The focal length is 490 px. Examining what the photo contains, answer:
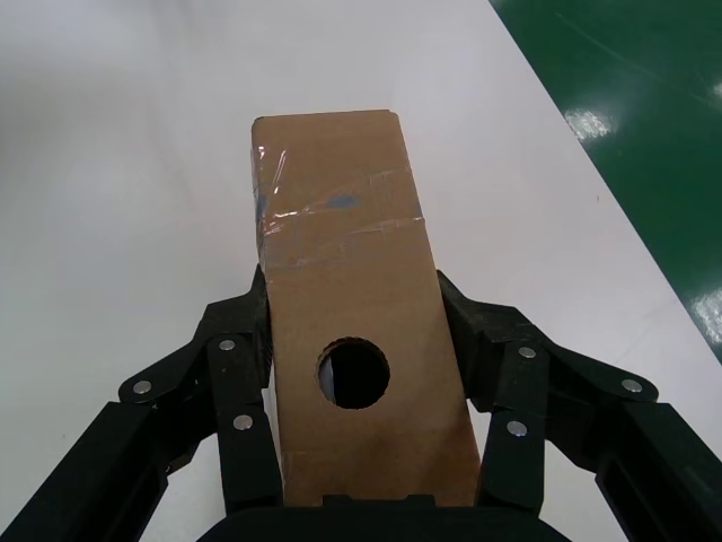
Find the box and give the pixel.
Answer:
[343,244]

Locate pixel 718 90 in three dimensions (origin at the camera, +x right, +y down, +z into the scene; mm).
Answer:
(1031, -522, 1510)

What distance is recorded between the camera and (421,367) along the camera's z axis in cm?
13.5

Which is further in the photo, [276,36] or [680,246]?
[680,246]

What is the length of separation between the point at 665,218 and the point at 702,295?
209mm

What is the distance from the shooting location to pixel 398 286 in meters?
0.145

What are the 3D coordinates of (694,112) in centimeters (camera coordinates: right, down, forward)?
(93.7, -44.8, 146.3)

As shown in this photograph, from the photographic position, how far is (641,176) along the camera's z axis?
135.0cm

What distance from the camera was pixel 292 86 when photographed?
0.457 meters

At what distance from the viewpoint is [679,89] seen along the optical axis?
1.493 meters

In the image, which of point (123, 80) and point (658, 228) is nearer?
point (123, 80)

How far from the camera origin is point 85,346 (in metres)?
0.331

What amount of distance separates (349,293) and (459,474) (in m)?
0.056

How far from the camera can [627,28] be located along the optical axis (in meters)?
1.578

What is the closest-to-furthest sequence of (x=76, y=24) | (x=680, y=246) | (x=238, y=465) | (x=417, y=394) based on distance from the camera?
(x=238, y=465)
(x=417, y=394)
(x=76, y=24)
(x=680, y=246)

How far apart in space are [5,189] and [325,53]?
1.016 ft

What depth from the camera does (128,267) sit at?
0.361m

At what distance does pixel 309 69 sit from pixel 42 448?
0.384 metres
